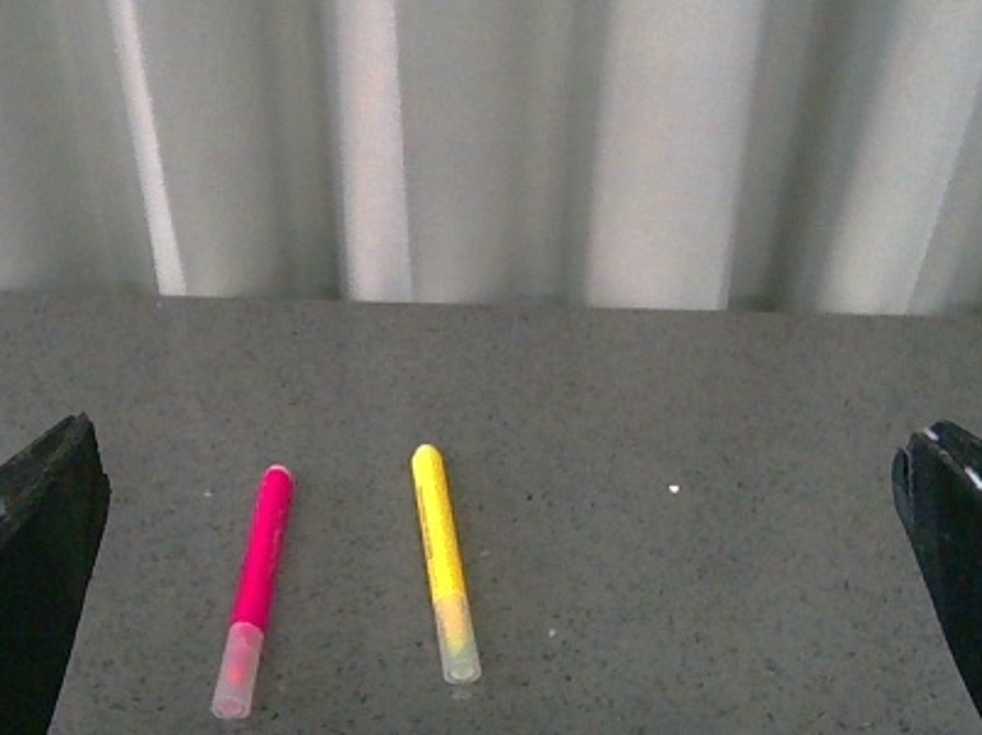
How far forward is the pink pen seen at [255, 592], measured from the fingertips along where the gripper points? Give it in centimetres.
21.6 centimetres
